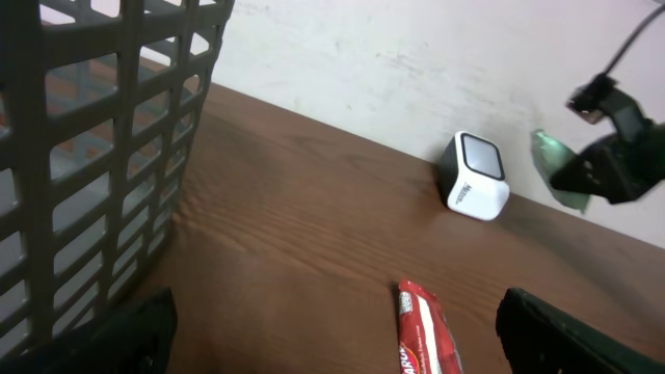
**Question:** To grab the pale green packet, do I steer left or right? Use a full sentence.
**Answer:** The side of the gripper that the pale green packet is on is the right.

**Question:** how far do the fingers have to go forward to get to the pale green packet
Give it in metres. Use a full sentence.
**Answer:** The approach-axis offset between the TCP and the pale green packet is 0.319 m.

